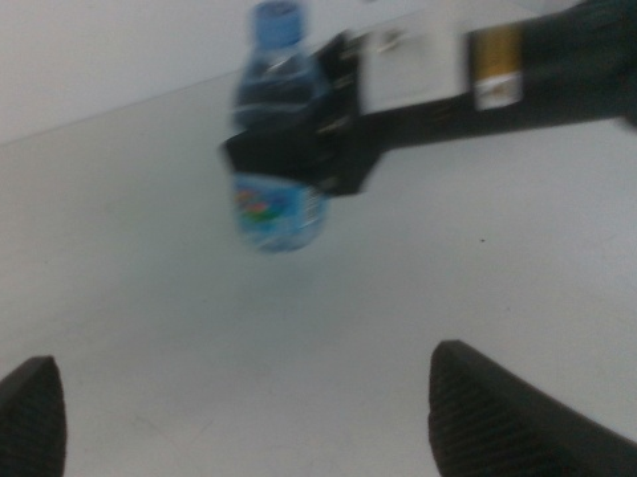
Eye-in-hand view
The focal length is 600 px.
If the jaws kept going straight ahead, would they pass within 2 in of the blue cap located at (276, 20)?
A. Yes
B. No
B
What vertical correction in the tool frame aligns the tool tip with the bottle located at (282, 90)?
A. down: 1 in
B. up: 1 in
B
How far sideways must you move the gripper to be aligned with the bottle located at (282, 90)?
A. left: 1 in
B. right: 1 in
B
what's the forward distance to the bottle located at (282, 90) from the fingertips along the gripper's axis
A. 9 in
B. 16 in
A
Tell me how much farther the gripper must advance to line up with the blue cap located at (276, 20).
A. 10 in
B. 5 in
A
